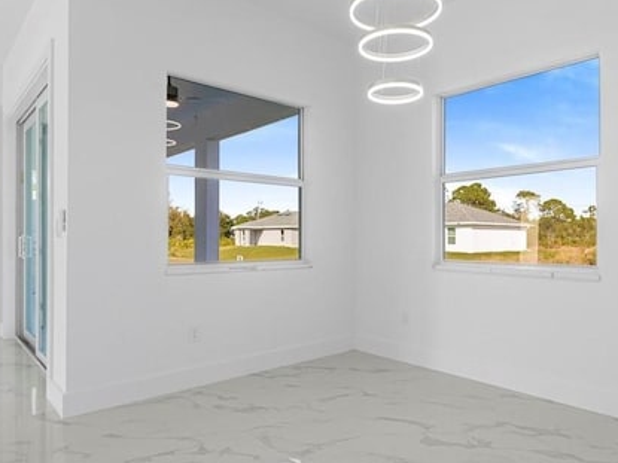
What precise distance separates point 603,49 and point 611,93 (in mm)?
307

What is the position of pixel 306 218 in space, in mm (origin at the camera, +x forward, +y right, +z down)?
(5062, -18, -124)

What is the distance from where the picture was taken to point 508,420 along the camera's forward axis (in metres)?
3.23

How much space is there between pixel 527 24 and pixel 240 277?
9.97 feet

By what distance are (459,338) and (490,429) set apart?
4.17ft

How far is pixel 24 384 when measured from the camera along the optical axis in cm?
429

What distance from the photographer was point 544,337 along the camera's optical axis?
3.68m

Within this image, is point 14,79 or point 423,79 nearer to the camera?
point 423,79

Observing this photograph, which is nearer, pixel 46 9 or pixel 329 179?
pixel 46 9

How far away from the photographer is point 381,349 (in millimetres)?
5007

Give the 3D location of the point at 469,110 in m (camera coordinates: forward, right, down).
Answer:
(4.45, 1.39, -1.03)

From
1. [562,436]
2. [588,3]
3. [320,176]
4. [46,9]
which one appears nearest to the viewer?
[562,436]

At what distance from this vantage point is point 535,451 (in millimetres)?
2738

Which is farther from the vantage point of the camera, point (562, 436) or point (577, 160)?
point (577, 160)

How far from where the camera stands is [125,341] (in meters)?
3.84

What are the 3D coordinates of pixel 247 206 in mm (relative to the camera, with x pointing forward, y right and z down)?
(4780, -532, -221)

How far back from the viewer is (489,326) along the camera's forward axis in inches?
161

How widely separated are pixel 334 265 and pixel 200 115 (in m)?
1.87

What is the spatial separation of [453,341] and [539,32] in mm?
2530

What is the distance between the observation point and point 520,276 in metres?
3.87

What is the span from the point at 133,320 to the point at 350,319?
2.21 metres

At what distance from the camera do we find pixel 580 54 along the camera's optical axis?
3.56 metres

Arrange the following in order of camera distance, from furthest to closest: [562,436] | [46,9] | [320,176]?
[320,176]
[46,9]
[562,436]
